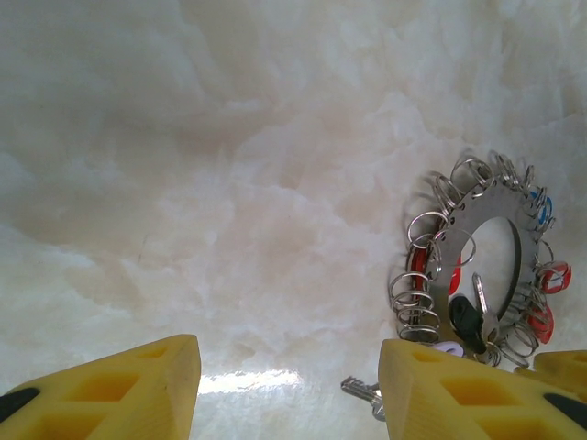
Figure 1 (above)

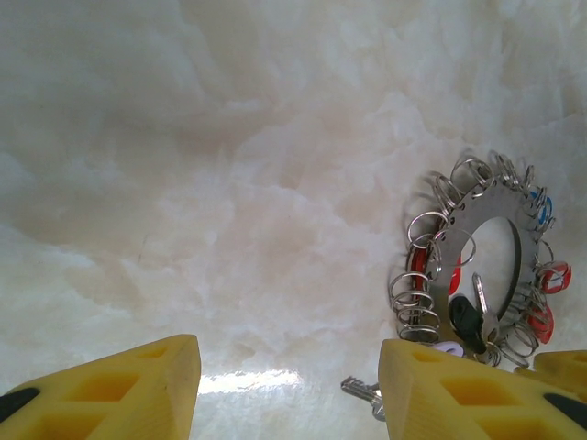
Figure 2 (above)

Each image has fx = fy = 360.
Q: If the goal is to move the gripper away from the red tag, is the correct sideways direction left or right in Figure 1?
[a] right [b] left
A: b
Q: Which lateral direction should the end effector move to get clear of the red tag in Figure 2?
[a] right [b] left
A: b
